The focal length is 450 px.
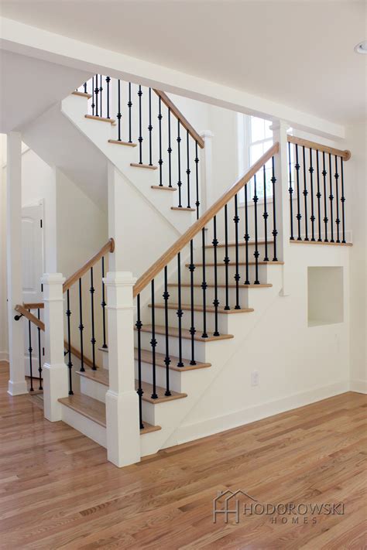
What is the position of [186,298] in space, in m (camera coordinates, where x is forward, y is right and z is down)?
(4.18, 0.03, 0.21)

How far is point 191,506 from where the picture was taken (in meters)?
2.27

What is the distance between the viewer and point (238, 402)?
3453mm

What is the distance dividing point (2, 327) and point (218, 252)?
3.85 metres

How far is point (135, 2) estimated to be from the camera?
7.54 feet

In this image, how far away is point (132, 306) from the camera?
280cm

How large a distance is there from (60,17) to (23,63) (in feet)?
2.41

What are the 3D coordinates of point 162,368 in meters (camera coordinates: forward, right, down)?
(3.23, -0.15, 0.67)

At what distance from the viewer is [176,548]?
6.33ft

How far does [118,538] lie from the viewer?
2012mm

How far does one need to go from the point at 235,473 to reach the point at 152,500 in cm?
55

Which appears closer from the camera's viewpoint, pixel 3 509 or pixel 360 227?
pixel 3 509

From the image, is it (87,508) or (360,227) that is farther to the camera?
(360,227)

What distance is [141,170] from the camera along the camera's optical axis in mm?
4309

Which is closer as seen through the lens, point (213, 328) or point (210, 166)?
point (213, 328)

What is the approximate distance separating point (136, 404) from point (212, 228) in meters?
3.10

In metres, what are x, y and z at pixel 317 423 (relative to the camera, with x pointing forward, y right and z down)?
(3.48, 1.03, 1.15)

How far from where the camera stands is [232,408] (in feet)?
11.2

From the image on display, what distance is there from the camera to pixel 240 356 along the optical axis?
11.3ft

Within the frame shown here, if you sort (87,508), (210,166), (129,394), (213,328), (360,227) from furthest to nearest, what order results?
(210,166) > (360,227) > (213,328) > (129,394) > (87,508)

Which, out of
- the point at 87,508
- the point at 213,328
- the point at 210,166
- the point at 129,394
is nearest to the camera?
the point at 87,508

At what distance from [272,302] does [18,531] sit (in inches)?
93.7

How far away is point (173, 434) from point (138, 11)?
8.45 ft
